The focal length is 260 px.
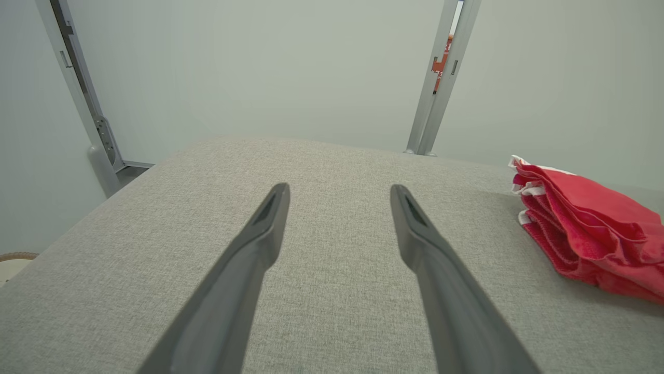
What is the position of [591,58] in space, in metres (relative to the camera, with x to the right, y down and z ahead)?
(0.652, -0.298, 0.599)

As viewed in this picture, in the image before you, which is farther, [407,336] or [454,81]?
[454,81]

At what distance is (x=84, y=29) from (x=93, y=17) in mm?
49

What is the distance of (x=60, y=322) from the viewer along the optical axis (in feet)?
0.572

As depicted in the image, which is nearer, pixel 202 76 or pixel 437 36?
pixel 437 36

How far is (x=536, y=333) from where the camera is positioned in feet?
0.624

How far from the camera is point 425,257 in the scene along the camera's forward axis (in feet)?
0.244

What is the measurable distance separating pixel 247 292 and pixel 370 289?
6.61 inches

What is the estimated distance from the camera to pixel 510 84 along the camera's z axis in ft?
2.142

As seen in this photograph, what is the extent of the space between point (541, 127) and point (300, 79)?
0.691m

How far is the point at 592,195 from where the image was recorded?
0.864ft

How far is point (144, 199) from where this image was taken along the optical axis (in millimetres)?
299

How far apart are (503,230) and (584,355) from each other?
0.129 metres

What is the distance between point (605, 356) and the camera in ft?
0.580

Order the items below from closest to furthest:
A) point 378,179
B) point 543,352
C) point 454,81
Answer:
1. point 543,352
2. point 378,179
3. point 454,81

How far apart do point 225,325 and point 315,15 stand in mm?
700

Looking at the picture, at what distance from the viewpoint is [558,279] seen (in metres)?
0.231

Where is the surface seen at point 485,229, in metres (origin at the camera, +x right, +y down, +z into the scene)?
(0.173, 0.058, 0.281)

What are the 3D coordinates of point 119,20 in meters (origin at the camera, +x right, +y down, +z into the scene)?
(-0.565, -0.418, 0.641)

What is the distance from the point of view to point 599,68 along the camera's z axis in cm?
60.8

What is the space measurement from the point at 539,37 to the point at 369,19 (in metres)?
0.413

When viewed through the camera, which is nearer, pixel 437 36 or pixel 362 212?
pixel 362 212

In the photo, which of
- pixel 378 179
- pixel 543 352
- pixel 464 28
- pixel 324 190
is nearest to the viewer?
pixel 543 352
